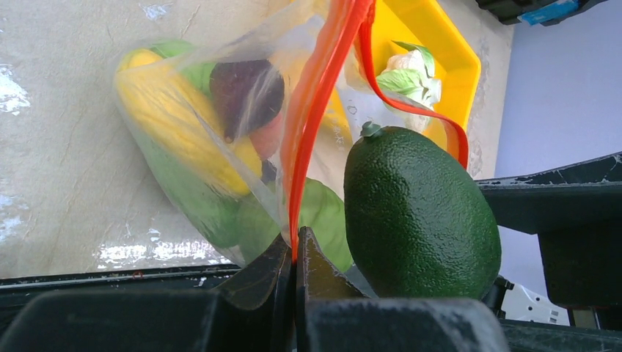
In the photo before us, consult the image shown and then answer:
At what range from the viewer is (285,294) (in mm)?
72

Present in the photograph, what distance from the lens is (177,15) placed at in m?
0.309

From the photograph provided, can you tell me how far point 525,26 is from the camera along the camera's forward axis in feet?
2.687

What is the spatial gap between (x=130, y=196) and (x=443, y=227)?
0.944ft

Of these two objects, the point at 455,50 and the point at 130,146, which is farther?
the point at 455,50

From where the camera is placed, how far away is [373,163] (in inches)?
5.10

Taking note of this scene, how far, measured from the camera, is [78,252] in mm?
278

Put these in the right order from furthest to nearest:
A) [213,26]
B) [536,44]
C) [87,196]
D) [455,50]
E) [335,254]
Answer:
1. [536,44]
2. [455,50]
3. [213,26]
4. [87,196]
5. [335,254]

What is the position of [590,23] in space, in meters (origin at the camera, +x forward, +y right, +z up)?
(0.712, 0.624, 0.348)

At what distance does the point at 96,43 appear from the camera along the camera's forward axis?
0.272 m

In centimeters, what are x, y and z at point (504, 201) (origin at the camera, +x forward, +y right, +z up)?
(14.4, 8.7, -1.1)

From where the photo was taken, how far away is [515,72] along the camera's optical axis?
825 millimetres

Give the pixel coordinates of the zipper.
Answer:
(326, 73)

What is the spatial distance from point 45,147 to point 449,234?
12.19 inches

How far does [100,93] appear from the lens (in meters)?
0.278

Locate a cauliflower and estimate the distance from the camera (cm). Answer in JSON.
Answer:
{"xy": [407, 73], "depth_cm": 41.0}

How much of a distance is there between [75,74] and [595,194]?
0.359m

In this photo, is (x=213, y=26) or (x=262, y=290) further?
(x=213, y=26)

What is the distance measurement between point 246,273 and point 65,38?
291 mm
